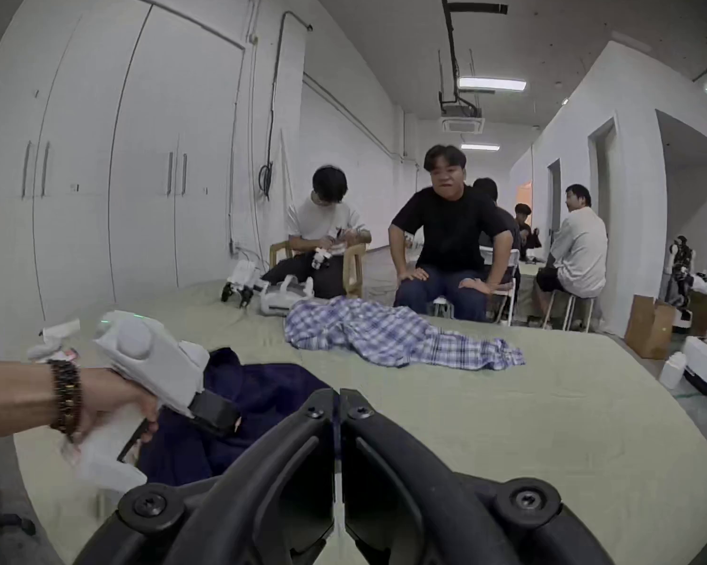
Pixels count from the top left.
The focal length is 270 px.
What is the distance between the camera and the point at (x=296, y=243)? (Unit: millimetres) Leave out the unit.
1720
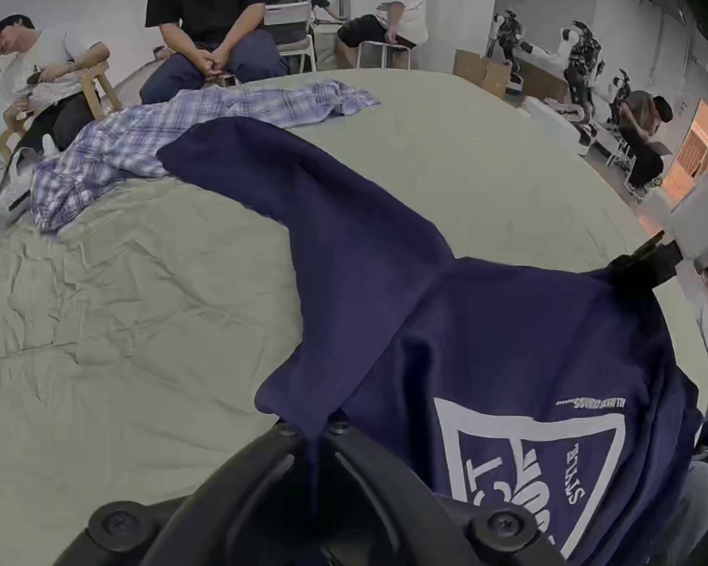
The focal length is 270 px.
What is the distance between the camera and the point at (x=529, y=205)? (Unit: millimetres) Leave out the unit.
332
